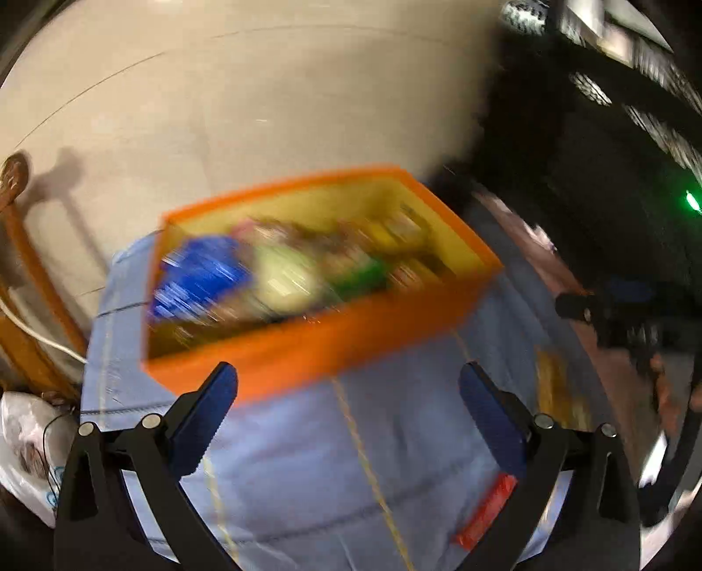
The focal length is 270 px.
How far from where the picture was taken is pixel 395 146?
0.437 m

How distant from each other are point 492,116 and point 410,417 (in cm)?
49.5

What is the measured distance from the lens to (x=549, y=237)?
1.211ft

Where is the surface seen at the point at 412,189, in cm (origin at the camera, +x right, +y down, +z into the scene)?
(9.0, -13.8, 33.9)

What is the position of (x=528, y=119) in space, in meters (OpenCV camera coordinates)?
(0.342, -0.321, 0.338)

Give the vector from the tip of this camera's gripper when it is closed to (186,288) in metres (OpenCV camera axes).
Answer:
(-0.141, -0.038, 0.079)

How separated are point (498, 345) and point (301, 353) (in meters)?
0.268

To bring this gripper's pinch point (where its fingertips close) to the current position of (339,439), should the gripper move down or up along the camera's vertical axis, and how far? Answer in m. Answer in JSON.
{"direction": "down", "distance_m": 0.116}

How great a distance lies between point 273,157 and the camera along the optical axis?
38.9 cm

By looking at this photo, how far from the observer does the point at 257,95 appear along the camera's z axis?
0.982ft

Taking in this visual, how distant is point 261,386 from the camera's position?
24.7 cm

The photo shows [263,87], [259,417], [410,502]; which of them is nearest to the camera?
[410,502]

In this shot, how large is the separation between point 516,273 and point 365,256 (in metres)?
0.309

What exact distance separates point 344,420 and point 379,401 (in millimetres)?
43

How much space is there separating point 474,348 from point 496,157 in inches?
14.14

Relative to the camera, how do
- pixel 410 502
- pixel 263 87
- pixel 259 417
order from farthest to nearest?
pixel 263 87
pixel 259 417
pixel 410 502

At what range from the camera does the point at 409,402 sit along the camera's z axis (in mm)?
274

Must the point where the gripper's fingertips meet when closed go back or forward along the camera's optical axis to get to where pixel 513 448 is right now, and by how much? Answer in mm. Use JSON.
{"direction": "back", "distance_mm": 72}

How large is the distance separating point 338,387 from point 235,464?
0.143 metres

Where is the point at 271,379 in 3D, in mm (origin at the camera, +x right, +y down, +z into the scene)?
(-71, 84, 242)

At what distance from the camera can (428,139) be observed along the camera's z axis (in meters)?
0.438

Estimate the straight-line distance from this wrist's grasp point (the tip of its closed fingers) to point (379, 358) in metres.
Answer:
0.186

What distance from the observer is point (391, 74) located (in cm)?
32.4

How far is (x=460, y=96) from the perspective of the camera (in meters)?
0.375

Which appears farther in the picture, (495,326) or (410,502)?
(495,326)

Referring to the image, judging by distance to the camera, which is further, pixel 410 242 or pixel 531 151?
pixel 531 151
